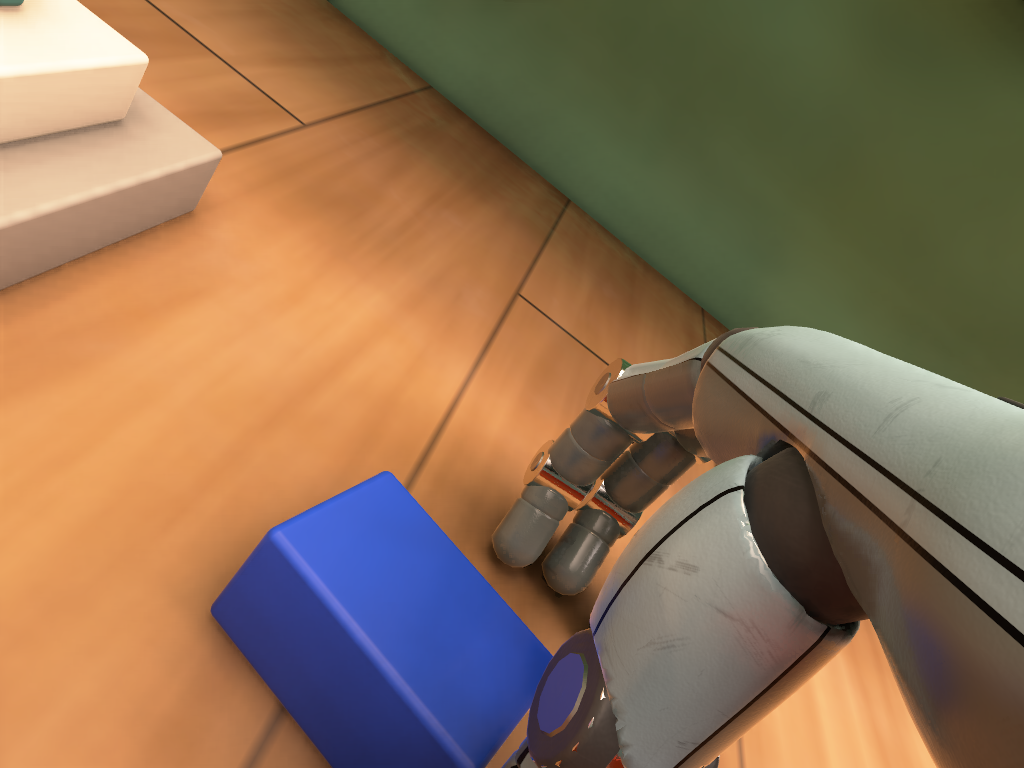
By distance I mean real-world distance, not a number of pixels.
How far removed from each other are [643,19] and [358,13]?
0.657 ft

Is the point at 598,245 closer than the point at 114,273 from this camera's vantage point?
No

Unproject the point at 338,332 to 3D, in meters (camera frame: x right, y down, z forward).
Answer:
(-0.059, -0.018, 0.263)

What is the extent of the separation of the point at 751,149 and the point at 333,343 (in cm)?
39.0

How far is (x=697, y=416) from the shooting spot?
0.14 metres

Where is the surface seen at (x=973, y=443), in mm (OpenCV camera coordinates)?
(47, 6, 78)

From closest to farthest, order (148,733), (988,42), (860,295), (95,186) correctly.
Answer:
(148,733) < (95,186) < (988,42) < (860,295)

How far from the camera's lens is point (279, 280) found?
26.3cm

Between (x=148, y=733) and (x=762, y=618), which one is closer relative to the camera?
(x=762, y=618)

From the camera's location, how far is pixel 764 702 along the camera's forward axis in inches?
4.18

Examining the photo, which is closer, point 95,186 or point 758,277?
point 95,186

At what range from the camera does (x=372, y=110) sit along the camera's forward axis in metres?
0.44

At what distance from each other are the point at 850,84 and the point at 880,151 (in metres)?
0.05

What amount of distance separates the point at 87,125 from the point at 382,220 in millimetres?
150

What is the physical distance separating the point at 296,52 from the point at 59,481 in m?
0.34

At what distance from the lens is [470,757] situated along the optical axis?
0.14 metres

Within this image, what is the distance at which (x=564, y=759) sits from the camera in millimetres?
114

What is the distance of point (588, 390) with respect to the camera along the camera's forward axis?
1.167ft

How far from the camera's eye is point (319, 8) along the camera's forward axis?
521 millimetres

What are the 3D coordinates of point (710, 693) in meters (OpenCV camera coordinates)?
(0.027, 0.042, 0.105)

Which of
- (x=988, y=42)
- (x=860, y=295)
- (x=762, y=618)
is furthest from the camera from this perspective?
(x=860, y=295)

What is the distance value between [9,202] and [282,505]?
3.63 inches

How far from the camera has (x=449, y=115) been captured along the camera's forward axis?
53.4 centimetres
